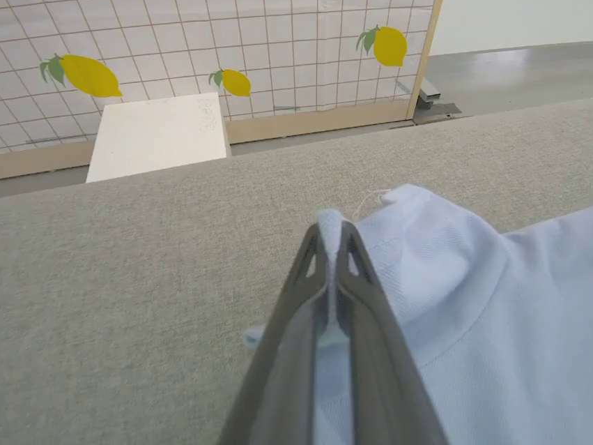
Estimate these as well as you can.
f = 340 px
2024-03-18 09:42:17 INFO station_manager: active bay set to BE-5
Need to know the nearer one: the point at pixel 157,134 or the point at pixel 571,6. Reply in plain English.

The point at pixel 157,134, by the look of it.

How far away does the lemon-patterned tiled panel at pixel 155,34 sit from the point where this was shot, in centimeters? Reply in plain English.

Close to 59.7 centimetres.

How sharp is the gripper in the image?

Blurry and out of focus

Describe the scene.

A gripper reaches toward a crumpled pale blue cloth on a grey, fabric-like surface. Behind the surface stands a white panel with a grid pattern and yellow lemons, with a flat white object in front of it.

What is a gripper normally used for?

It is used to grasp and hold objects.

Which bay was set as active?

BE-5

